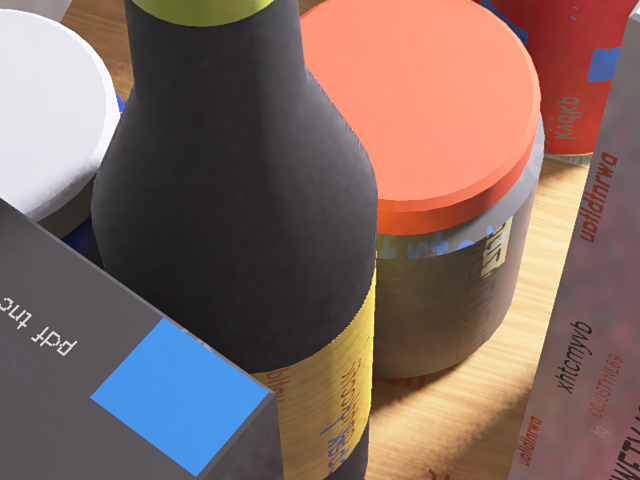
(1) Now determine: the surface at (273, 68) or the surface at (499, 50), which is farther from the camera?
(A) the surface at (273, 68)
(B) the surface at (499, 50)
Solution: B
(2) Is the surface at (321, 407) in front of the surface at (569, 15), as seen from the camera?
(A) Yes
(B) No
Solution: A
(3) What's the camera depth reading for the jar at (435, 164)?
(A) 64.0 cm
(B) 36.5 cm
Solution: B
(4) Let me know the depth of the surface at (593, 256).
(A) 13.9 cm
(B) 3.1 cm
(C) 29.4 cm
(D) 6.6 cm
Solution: C
